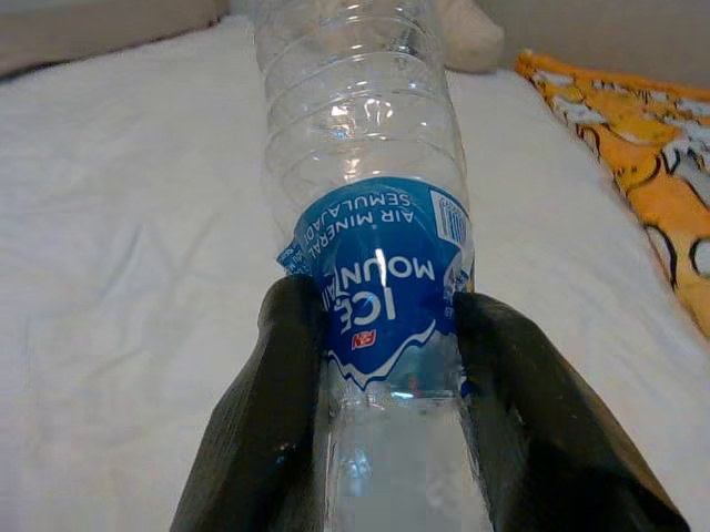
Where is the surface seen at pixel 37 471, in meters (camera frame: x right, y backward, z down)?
(-0.154, -0.221, 0.101)

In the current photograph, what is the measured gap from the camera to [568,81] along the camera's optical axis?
3.374 feet

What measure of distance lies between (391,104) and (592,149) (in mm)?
703

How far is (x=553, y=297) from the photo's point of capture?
1.262ft

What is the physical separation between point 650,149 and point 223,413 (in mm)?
770

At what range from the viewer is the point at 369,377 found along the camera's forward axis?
85 millimetres

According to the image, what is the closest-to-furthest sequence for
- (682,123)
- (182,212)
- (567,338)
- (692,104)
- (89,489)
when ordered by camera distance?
(89,489) < (567,338) < (182,212) < (682,123) < (692,104)

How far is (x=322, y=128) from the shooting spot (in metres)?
0.120

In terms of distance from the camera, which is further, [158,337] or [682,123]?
[682,123]

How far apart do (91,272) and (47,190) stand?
0.134 meters

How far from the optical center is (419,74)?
0.425ft

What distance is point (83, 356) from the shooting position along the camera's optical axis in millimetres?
270

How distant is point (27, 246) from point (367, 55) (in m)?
0.329

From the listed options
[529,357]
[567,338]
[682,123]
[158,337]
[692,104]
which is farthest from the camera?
[692,104]

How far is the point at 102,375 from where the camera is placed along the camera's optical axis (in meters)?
0.262

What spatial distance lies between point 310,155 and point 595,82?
1.172 metres

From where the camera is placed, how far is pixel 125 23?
82.3cm

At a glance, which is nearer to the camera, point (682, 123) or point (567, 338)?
point (567, 338)

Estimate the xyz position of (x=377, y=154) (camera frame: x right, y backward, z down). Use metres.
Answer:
(0.006, -0.111, -0.027)

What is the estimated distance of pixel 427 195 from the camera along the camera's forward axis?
101 mm

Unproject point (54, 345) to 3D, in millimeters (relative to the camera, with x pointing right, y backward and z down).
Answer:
(-181, -272, 49)

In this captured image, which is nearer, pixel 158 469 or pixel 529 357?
pixel 529 357

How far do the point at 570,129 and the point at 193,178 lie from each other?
0.644 metres
